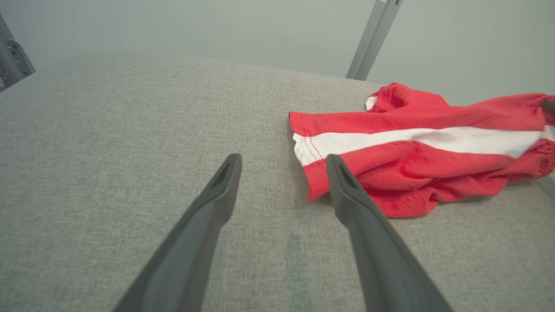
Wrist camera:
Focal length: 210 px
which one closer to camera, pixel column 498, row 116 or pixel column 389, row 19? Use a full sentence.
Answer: Comparing pixel column 498, row 116 with pixel column 389, row 19, the nearer to the camera is pixel column 498, row 116.
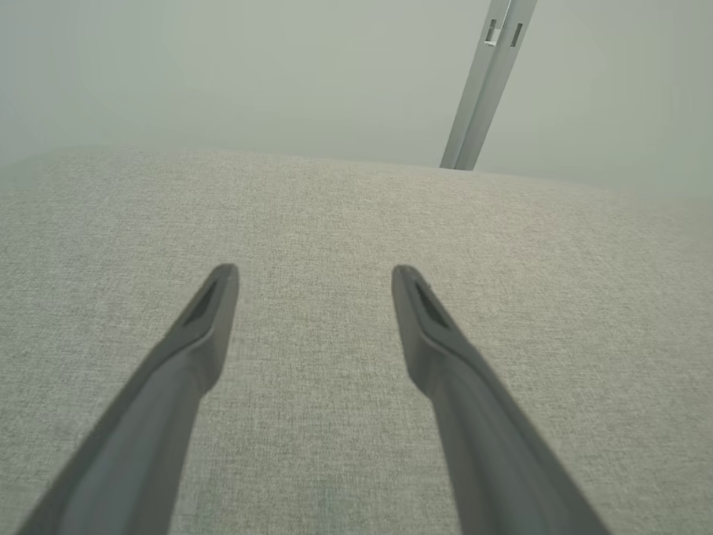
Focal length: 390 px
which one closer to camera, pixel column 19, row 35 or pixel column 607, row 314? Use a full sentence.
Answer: Comparing pixel column 19, row 35 with pixel column 607, row 314, the nearer to the camera is pixel column 607, row 314.
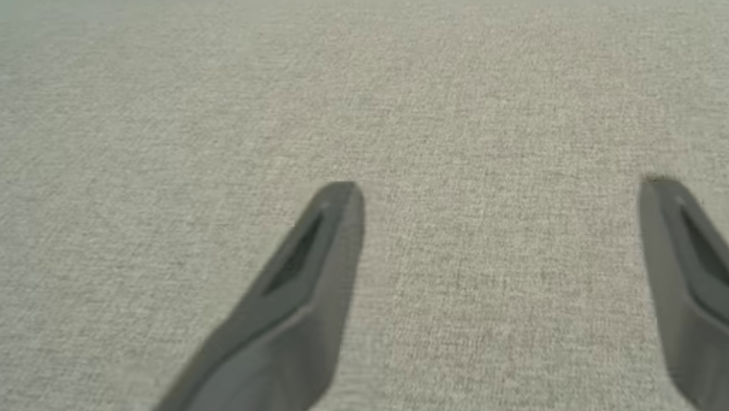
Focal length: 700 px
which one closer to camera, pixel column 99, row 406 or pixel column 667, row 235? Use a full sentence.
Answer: Comparing pixel column 99, row 406 with pixel column 667, row 235, the nearer to the camera is pixel column 667, row 235.
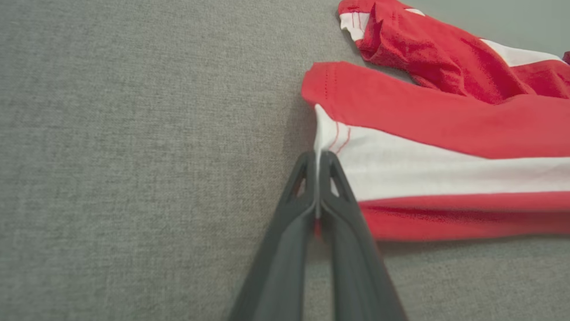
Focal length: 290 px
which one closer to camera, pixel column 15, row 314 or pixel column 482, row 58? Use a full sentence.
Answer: Comparing pixel column 15, row 314 with pixel column 482, row 58, the nearer to the camera is pixel column 15, row 314.
